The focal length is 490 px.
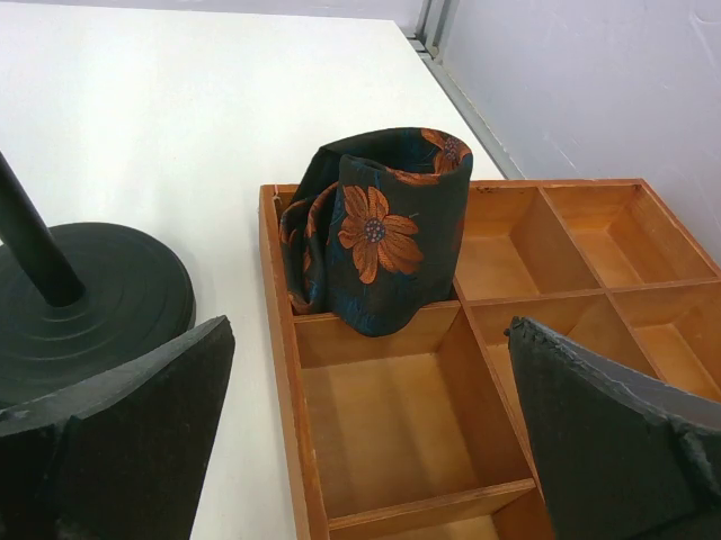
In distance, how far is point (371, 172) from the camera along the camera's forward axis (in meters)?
0.18

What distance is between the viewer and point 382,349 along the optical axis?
9.71 inches

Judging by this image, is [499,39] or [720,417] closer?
[720,417]

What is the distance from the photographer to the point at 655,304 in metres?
0.28

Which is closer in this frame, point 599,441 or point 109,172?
point 599,441

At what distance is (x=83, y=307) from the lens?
0.23 metres

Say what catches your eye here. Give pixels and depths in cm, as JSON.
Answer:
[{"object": "wooden tray", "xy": [291, 371], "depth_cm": 19.5}]

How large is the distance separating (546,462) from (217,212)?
0.25m

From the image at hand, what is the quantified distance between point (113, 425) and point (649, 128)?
1.181 feet

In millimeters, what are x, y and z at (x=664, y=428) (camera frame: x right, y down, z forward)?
(44, 23, 69)

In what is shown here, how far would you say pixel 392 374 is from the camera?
9.87 inches

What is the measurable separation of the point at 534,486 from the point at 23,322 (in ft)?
0.76

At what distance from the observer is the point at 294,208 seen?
0.819ft

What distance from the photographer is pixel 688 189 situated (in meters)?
0.30

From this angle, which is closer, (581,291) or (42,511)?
(42,511)

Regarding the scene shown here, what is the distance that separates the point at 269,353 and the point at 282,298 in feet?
0.15

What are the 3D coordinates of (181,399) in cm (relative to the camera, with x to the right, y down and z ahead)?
(-4.0, 2.9, 11.1)

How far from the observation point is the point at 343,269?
207 millimetres
